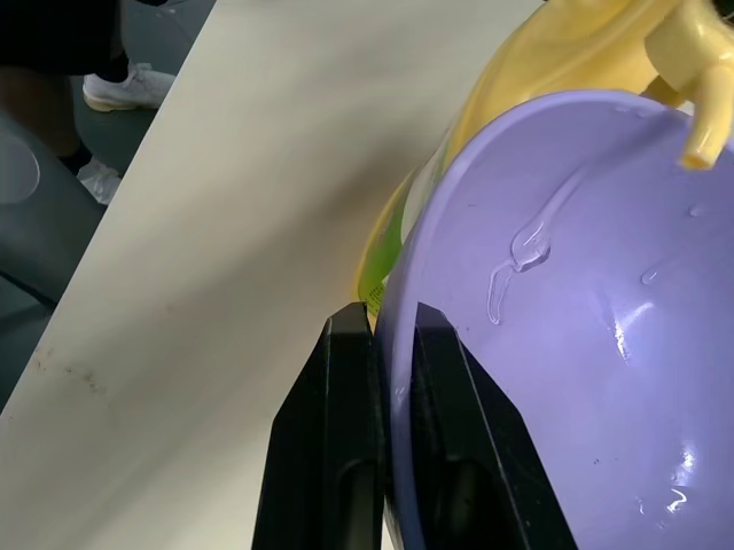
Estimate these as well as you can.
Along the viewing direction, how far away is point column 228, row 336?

261 millimeters

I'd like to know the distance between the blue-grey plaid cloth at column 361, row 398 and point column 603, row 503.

No blue-grey plaid cloth in view

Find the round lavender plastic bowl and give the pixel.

column 572, row 345

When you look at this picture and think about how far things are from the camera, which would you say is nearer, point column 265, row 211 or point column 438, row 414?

Point column 438, row 414

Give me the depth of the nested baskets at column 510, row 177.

Not in this picture

